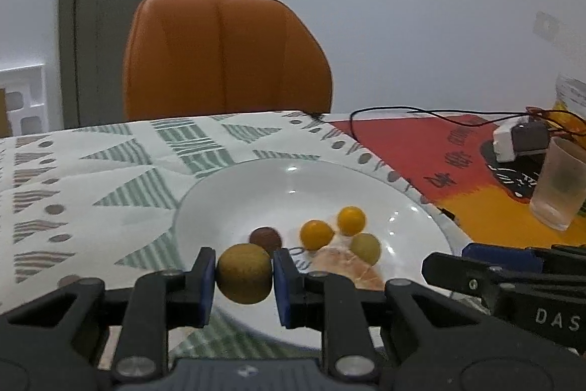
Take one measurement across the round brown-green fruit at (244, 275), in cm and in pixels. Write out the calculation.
True span ~ 2.3 cm
Edges: (244, 243), (244, 304)
Apparent span = 304 - 243 = 61 px
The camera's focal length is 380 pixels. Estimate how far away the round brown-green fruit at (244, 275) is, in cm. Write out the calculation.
Depth = focal length * true span / apparent span = 380 * 2.3 / 61 = 14.3 cm
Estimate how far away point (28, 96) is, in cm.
139.9
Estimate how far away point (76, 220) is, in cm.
28.7
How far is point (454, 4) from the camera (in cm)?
76.8
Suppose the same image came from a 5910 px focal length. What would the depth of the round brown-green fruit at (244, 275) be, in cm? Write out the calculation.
Depth = focal length * true span / apparent span = 5910 * 2.3 / 61 = 222.8 cm
